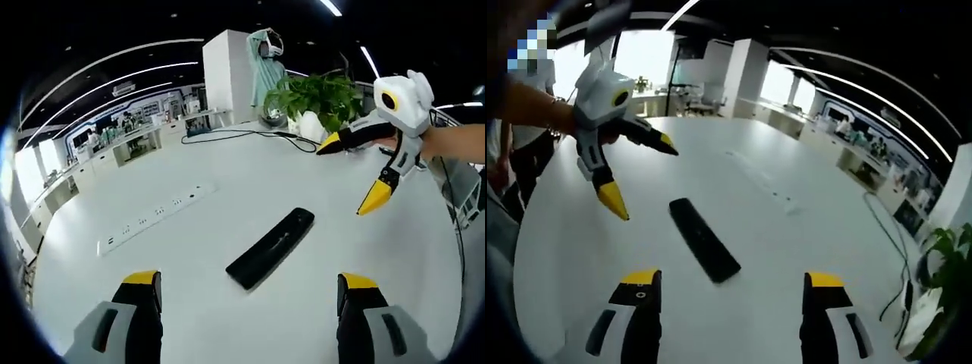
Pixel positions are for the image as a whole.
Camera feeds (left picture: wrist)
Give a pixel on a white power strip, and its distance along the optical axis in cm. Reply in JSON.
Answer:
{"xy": [155, 218], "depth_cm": 27.4}

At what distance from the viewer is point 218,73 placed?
2486 mm

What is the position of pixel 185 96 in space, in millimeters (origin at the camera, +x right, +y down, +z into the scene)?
(-1996, -2969, 3890)

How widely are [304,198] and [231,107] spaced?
9.662 feet

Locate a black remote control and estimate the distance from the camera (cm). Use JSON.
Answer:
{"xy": [271, 247], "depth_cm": 19.5}

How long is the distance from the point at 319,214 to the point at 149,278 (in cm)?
25.4

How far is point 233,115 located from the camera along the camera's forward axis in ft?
9.005

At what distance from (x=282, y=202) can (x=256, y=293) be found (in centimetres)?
17.0

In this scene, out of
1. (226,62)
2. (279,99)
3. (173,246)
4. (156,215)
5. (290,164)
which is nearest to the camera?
(173,246)

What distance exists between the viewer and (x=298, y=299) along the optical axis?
145 millimetres

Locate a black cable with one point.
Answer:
(285, 135)

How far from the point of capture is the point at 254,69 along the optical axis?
113.3cm

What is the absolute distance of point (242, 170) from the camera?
407mm

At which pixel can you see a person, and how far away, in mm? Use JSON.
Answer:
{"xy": [265, 64], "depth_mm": 1117}

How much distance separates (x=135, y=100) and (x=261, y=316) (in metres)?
5.574

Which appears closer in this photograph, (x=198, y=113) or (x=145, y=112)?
(x=198, y=113)

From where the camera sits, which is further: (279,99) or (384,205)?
(279,99)

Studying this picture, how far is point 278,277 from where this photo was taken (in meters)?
0.171

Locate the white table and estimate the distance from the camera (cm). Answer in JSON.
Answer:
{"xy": [189, 303], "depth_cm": 14.5}

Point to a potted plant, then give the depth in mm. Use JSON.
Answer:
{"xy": [318, 95], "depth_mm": 438}

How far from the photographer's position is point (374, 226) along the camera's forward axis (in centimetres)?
21.2

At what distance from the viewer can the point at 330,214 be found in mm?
250

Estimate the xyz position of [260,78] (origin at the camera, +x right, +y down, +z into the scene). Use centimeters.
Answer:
(8.1, -104.4, 116.2)
